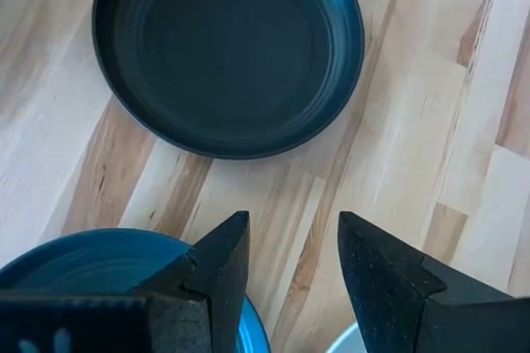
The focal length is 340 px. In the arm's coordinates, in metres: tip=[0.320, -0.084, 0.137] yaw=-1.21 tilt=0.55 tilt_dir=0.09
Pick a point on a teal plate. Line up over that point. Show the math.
Teal plate: at (97, 260)
Spot straight below the gripper: (250, 229)
Offset right in the image ≈ -0.103 m
Offset up in the image ≈ -0.020 m
Image right, in the arm's axes = (cos(yaw), sin(yaw)) = (cos(-1.21), sin(-1.21)) = (0.353, -0.936)
Image up, in the arm's axes = (-sin(yaw), cos(yaw)) = (0.936, 0.353)
Move = offset right * image right + offset up * image up = -0.103 * (0.353, -0.936) + (-0.020) * (0.936, 0.353) = (-0.055, 0.089) m
New position = tip + move = (0.320, -0.084) + (-0.055, 0.089) = (0.265, 0.005) m
Length of the move = sqrt((-0.055)^2 + 0.089^2) = 0.105 m
Lined up before the move (within 0.02 m)? 0.105 >= 0.02, so no
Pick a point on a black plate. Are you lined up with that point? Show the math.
Black plate: at (229, 52)
Spot straight below the gripper: (250, 229)
Offset right in the image ≈ -0.019 m
Offset up in the image ≈ 0.137 m
Image right, in the arm's axes = (cos(yaw), sin(yaw)) = (cos(-1.21), sin(-1.21)) = (0.353, -0.936)
Image up, in the arm's axes = (-sin(yaw), cos(yaw)) = (0.936, 0.353)
Move = offset right * image right + offset up * image up = -0.019 * (0.353, -0.936) + 0.137 * (0.936, 0.353) = (0.122, 0.066) m
New position = tip + move = (0.320, -0.084) + (0.122, 0.066) = (0.442, -0.018) m
Length of the move = sqrt(0.122^2 + 0.066^2) = 0.139 m
Lined up (within 0.02 m)? 0.139 >= 0.02, so no
